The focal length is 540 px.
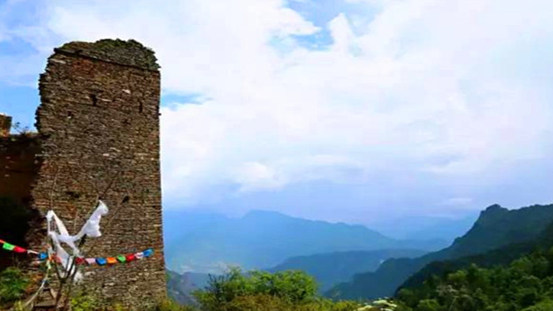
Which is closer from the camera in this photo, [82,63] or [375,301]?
[375,301]

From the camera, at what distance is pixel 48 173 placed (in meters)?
11.1

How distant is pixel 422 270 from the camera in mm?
59039

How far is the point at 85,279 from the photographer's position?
11221 millimetres

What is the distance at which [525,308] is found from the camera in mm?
31134

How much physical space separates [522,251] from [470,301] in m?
27.4

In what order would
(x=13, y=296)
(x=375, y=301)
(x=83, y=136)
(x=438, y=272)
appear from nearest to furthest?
(x=375, y=301), (x=13, y=296), (x=83, y=136), (x=438, y=272)

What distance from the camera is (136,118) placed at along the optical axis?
41.6 feet

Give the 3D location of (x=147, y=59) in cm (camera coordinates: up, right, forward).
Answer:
(234, -315, 1309)

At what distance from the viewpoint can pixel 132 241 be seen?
40.1 feet

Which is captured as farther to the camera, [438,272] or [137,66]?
[438,272]

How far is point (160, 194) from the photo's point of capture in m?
13.0

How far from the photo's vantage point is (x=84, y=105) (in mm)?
11745

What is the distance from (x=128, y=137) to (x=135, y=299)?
371 centimetres

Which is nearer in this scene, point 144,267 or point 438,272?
point 144,267

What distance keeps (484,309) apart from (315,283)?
2419cm

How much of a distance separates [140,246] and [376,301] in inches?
256

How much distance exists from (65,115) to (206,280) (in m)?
4.86

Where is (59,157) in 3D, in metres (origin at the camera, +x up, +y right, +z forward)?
(-0.05, -4.58, 11.27)

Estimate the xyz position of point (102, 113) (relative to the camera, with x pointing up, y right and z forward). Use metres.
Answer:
(0.95, -3.93, 12.08)

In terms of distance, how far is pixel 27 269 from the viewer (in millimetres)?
10557

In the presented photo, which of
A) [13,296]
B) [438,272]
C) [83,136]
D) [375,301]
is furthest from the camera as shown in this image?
[438,272]

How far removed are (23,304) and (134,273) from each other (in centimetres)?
345
